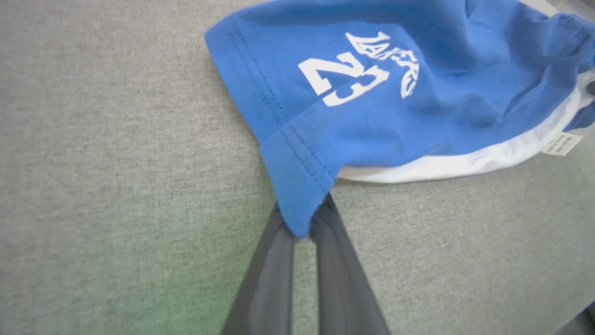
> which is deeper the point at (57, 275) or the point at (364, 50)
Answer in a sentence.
Between the point at (57, 275) and the point at (364, 50), the one lying at greater depth is the point at (364, 50).
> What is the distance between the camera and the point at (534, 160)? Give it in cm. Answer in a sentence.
From where the picture was taken, the point at (534, 160) is about 17.0 cm away.
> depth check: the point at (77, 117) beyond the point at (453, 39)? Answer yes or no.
No
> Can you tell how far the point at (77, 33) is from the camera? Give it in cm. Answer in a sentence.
The distance from the camera to the point at (77, 33) is 11.5 cm.
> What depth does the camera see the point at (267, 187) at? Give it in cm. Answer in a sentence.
The estimated depth of the point at (267, 187) from the camera is 11.1 cm.
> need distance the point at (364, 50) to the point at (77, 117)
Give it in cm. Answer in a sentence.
The direct distance between the point at (364, 50) and the point at (77, 117) works out to 14.3 cm.
